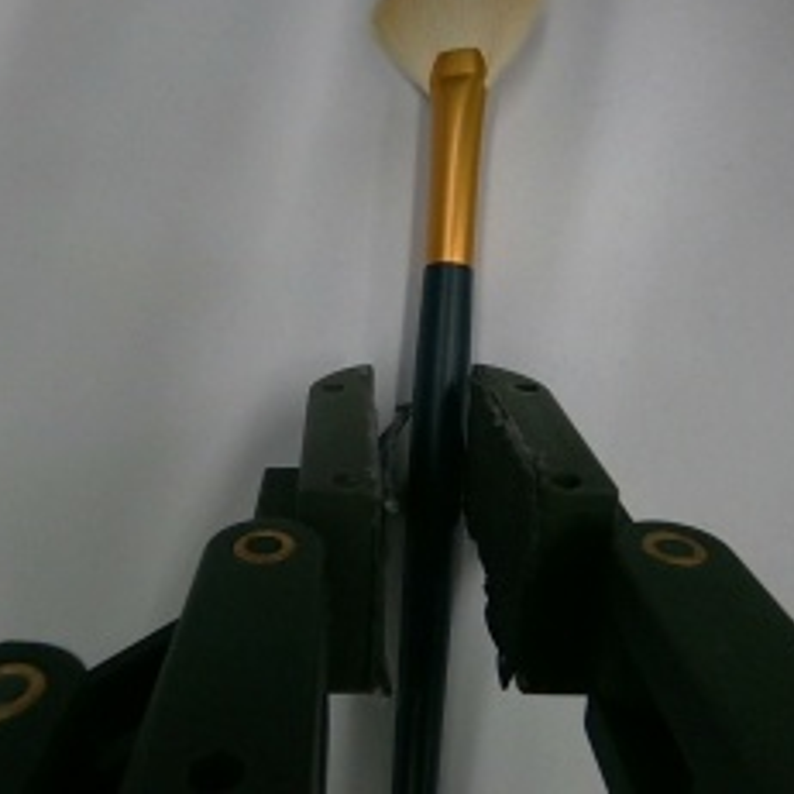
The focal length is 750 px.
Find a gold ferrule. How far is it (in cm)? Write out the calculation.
Location: (455, 84)
Opposite edges: (454, 263), (459, 50)
Size in pixels = sqrt((459 - 454)**2 + (263 - 50)**2) = 213 px
Real size ~ 3.1 cm
Depth = focal length * real size / size in pixels = 750 * 3.1 / 213 = 10.9 cm
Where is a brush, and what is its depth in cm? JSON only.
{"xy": [455, 12], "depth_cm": 10.9}
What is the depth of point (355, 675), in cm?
7.2
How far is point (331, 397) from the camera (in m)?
0.091
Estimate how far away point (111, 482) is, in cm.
11.3
